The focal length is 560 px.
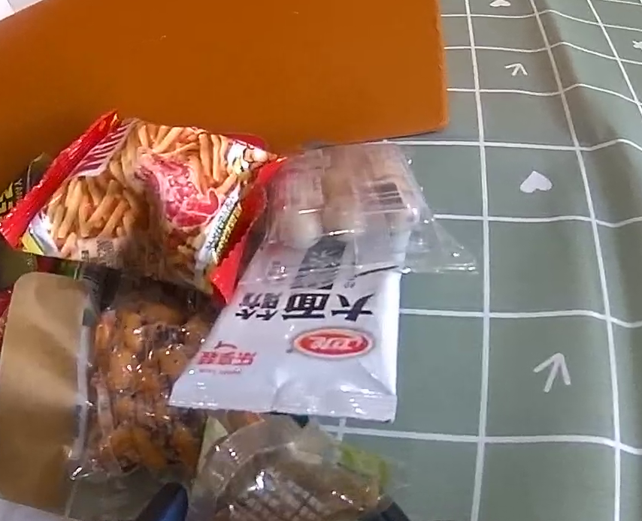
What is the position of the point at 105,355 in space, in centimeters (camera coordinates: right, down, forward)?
(-7.6, 3.2, 18.8)

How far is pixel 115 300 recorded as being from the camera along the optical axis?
0.690 feet

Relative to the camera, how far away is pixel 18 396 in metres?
0.171

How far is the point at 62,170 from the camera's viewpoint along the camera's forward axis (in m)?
0.200

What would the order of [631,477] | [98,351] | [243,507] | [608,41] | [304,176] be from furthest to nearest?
[608,41], [304,176], [98,351], [631,477], [243,507]

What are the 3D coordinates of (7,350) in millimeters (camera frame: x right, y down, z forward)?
(-110, 28, 175)

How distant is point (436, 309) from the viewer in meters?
0.204

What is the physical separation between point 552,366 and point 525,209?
77 mm

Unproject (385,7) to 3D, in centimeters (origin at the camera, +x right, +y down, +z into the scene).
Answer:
(2.8, -10.7, 21.9)

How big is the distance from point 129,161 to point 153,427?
8.9 centimetres

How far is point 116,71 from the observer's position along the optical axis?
23.0cm

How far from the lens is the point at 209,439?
0.140m

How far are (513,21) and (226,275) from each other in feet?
0.920

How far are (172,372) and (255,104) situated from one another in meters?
0.134

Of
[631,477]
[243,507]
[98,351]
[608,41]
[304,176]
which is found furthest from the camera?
[608,41]

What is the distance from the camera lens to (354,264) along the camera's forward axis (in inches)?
7.41

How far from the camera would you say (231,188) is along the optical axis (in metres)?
0.200

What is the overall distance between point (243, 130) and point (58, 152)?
3.69 inches

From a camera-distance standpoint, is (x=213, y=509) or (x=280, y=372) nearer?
(x=213, y=509)

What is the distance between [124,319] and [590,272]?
0.578 ft

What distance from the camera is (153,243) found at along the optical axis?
19.6cm

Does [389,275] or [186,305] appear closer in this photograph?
[389,275]

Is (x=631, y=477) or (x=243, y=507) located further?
(x=631, y=477)
